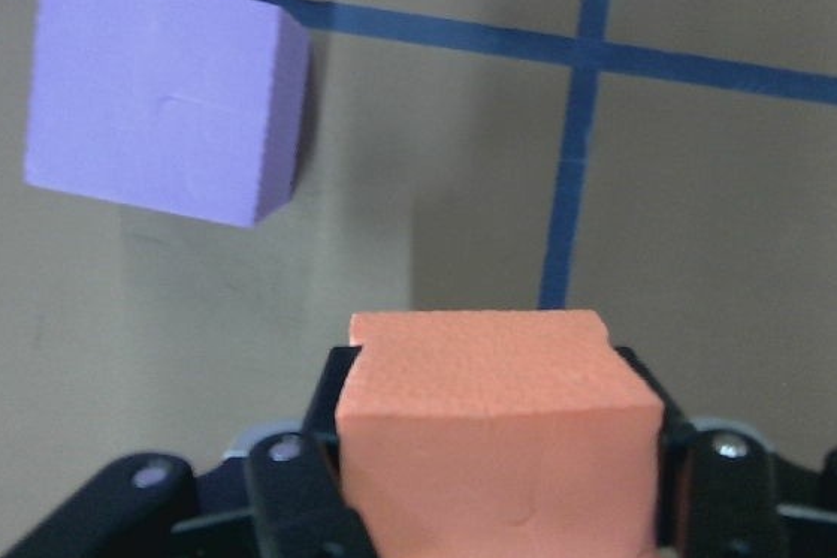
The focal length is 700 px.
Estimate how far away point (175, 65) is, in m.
0.18
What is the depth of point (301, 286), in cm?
24.7
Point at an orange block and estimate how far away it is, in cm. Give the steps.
Position in the image: (499, 431)
Edges: (341, 442), (656, 442)
Apparent size = 656 − 341 = 315 px
Actual size ≈ 5.1 cm
Distance = focal length × actual size ÷ apparent size = 700 × 5.1 ÷ 315 = 11.3 cm
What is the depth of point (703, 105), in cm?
24.4
